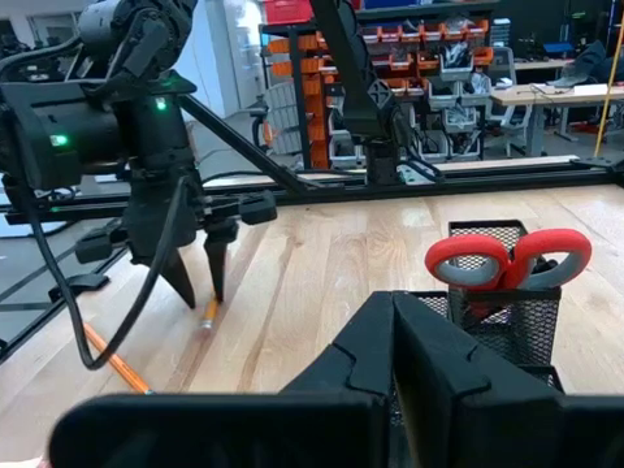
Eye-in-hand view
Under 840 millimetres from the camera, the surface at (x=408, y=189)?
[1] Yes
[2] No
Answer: 1
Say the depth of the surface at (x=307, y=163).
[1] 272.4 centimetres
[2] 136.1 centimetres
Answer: 1
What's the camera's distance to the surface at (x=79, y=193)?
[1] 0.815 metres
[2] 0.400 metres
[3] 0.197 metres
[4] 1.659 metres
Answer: 1
